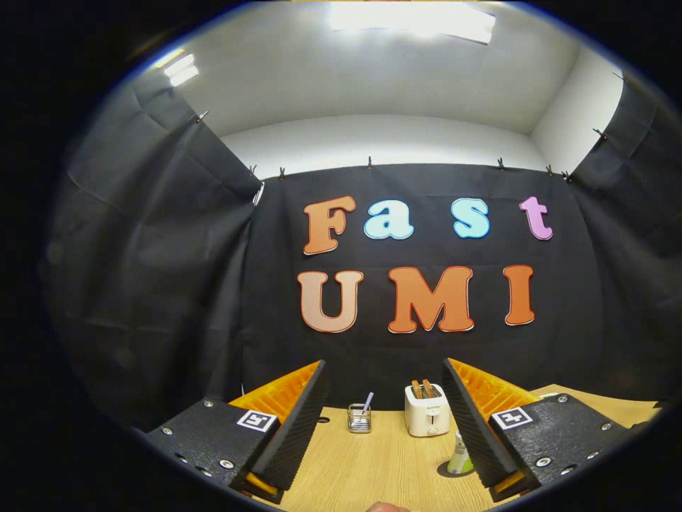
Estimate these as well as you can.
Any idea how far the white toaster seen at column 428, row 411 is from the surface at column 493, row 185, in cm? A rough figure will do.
123 cm
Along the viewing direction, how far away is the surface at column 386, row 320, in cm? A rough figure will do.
83 cm
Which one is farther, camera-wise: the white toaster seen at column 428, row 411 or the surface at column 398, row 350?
The surface at column 398, row 350
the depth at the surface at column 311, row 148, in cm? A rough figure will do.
223 cm
